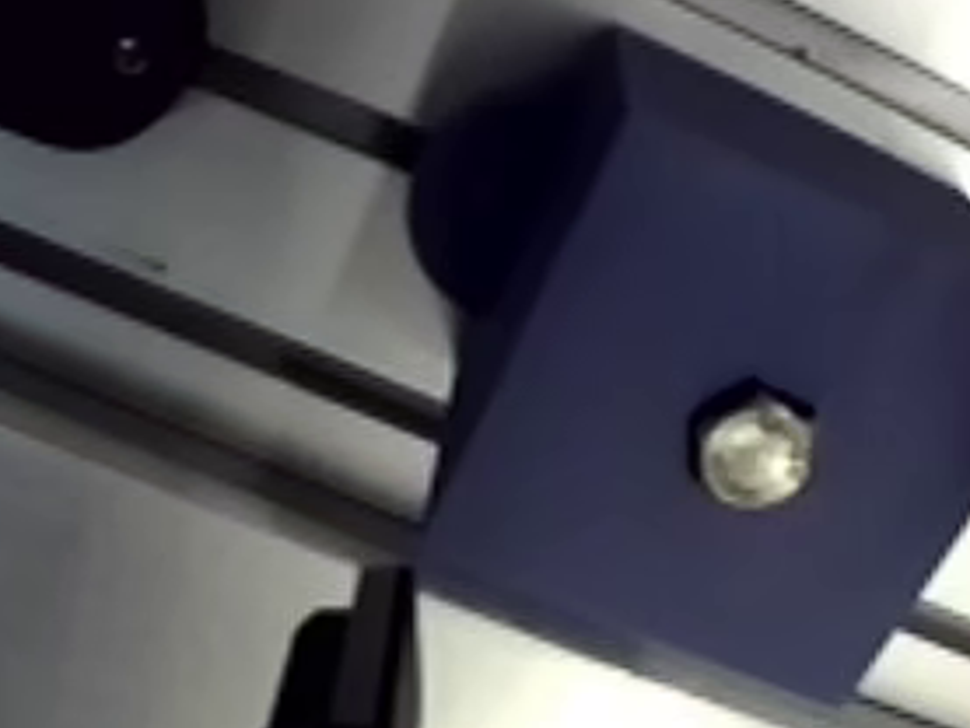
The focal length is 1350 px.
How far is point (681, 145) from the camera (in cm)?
17.4
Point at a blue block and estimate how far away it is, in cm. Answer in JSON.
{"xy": [611, 260], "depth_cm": 18.0}
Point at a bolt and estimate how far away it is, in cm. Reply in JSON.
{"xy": [751, 446], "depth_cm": 19.0}
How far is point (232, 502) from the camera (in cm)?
27.2
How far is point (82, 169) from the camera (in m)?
0.25
